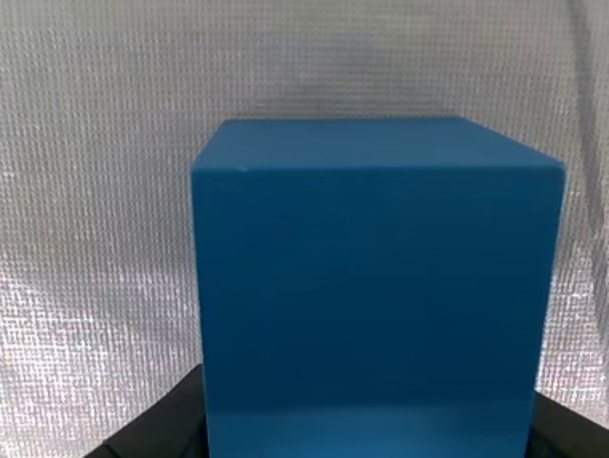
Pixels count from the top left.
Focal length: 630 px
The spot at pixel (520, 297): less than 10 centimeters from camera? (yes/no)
Yes
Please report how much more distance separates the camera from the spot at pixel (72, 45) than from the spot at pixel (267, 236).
3.1 centimeters
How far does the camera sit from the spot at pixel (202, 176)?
6.5 centimeters
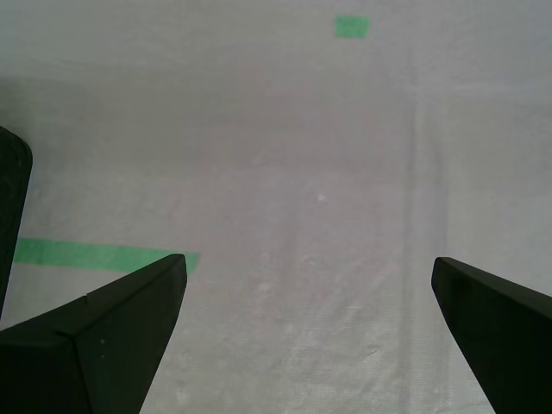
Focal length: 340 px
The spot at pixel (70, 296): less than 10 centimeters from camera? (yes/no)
No
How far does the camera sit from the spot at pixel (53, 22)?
27.5 centimeters
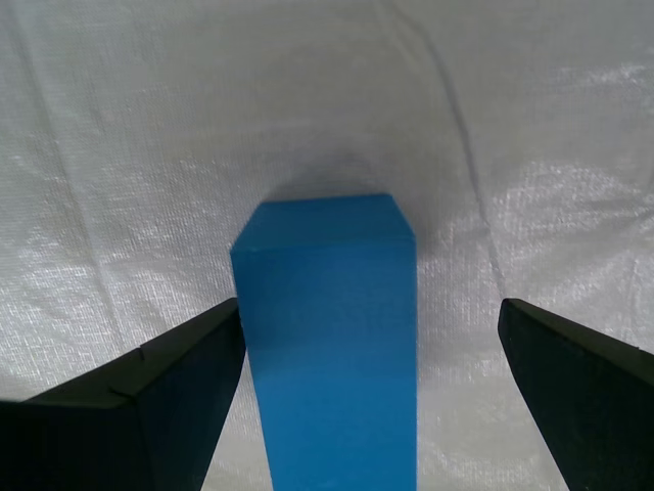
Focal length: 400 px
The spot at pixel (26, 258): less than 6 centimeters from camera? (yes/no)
No
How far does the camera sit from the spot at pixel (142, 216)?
12.1 centimeters
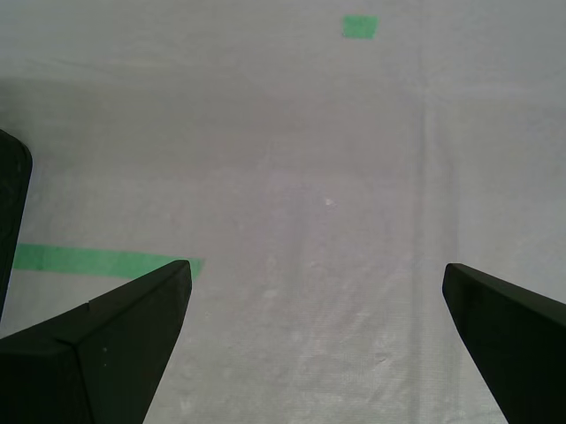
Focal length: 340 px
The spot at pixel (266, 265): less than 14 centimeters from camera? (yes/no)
No
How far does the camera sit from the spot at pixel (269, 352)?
24.7 centimeters
